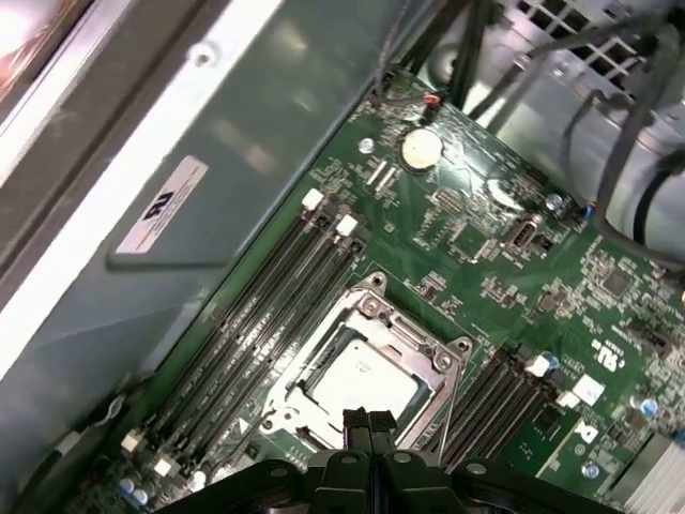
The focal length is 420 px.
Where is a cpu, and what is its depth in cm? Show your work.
Position in the image: (358, 377)
Endpoints: (334, 426), (388, 362)
Apparent size = √((388 − 334)² + (426 − 362)²) = 84 px
True size ≈ 4.2 cm
Distance from the camera = focal length × true size / apparent size = 420 × 4.2 / 84 = 21.0 cm
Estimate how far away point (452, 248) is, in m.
0.219
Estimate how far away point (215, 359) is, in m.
0.219
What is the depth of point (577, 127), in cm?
23.1
